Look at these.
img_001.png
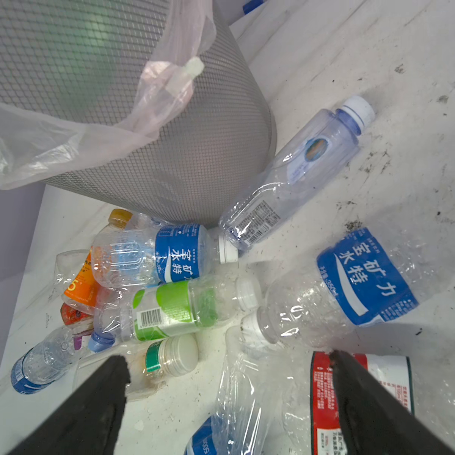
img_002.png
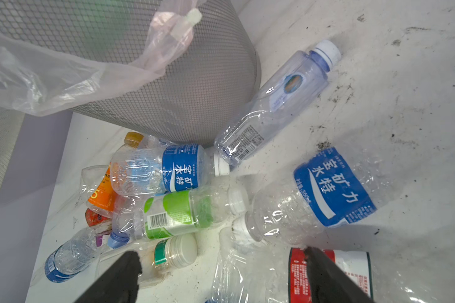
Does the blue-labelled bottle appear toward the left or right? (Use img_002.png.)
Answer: Right
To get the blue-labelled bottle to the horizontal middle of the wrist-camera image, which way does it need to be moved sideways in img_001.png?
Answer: Left
